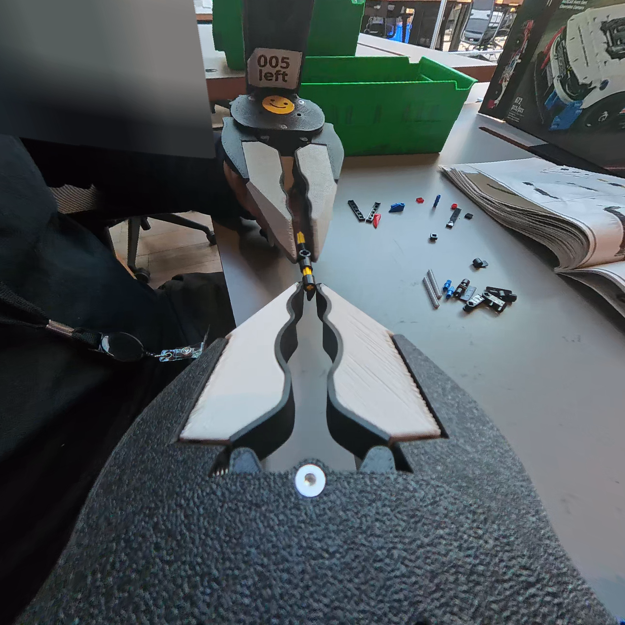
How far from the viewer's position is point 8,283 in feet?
0.580

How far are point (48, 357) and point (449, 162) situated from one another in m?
0.586

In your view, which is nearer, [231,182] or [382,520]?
[382,520]

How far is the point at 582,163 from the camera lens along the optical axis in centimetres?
46.1

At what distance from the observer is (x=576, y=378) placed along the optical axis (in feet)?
0.681

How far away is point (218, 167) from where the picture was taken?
28.7cm

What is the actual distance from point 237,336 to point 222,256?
0.224 m

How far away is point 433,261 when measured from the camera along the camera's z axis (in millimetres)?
294

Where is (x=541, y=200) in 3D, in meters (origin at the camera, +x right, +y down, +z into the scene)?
(0.266, -0.131, 0.305)

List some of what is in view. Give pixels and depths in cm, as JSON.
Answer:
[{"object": "open instruction booklet", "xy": [541, 209], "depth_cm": 28.9}, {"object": "green bin", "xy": [389, 108], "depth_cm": 40.9}]

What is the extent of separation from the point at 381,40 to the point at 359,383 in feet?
4.305

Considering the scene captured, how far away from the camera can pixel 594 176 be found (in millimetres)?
378

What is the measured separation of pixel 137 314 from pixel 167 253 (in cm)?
124.4

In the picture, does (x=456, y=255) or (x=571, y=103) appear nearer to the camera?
(x=456, y=255)

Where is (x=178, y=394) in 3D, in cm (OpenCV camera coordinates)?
(-3.8, 2.3, 7.3)

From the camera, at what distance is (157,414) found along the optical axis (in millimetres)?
68

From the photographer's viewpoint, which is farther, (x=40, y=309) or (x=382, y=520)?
(x=40, y=309)

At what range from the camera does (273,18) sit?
168 mm
